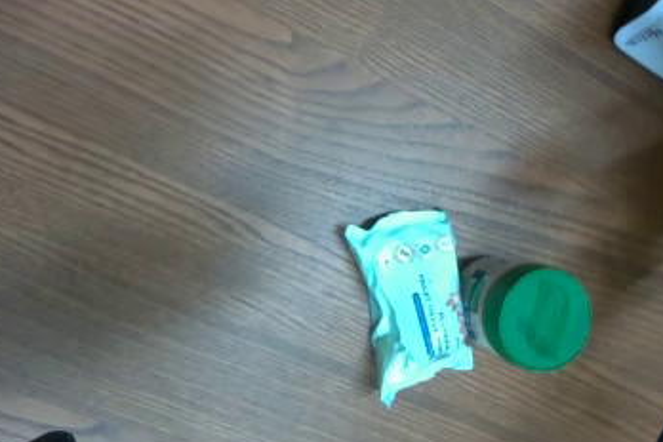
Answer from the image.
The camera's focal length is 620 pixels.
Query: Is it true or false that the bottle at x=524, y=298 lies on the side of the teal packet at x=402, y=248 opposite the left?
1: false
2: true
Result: 2
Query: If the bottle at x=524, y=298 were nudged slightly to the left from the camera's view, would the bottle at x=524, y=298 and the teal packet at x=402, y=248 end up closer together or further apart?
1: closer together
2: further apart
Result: 1
